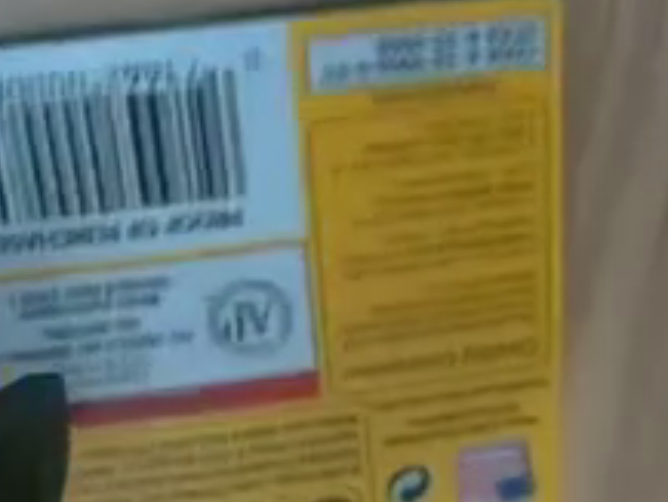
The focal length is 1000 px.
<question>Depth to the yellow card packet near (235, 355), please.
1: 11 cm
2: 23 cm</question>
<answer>1: 11 cm</answer>
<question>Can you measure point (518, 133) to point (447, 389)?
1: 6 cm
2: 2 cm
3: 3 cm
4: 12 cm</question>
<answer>3: 3 cm</answer>
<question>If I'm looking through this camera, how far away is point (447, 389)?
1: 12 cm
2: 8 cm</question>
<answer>1: 12 cm</answer>
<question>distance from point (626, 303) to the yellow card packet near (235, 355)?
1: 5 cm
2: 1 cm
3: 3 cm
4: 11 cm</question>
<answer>1: 5 cm</answer>
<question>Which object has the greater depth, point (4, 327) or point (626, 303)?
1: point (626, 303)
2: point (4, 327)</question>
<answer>1: point (626, 303)</answer>
